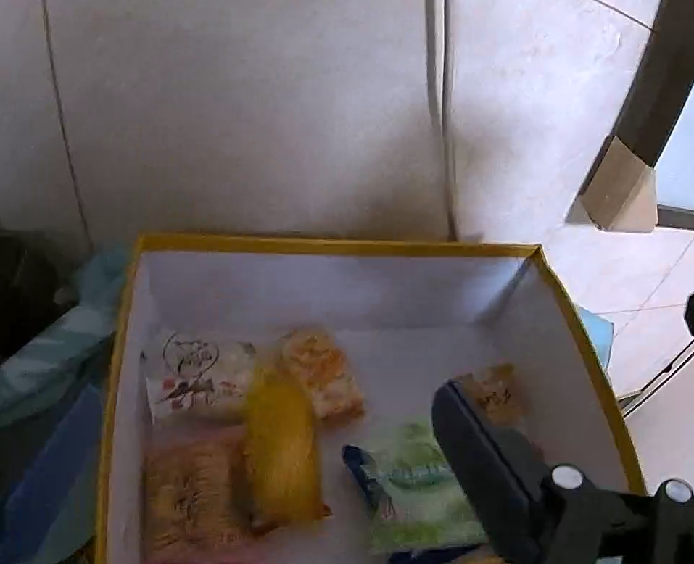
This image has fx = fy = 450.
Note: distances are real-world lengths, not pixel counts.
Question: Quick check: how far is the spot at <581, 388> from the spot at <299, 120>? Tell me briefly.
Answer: ~29.1 cm

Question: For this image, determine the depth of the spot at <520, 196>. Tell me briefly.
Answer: The depth is 40.3 cm.

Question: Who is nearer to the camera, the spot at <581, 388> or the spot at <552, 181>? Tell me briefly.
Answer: The spot at <581, 388>, it seems.

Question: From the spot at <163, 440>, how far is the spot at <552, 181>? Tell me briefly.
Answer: About 40.4 cm.

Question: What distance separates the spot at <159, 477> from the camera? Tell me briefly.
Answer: Its depth is about 25.6 cm.

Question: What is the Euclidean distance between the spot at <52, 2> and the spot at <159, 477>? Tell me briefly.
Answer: Around 32.1 cm.

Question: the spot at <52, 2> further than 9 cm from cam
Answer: Yes.

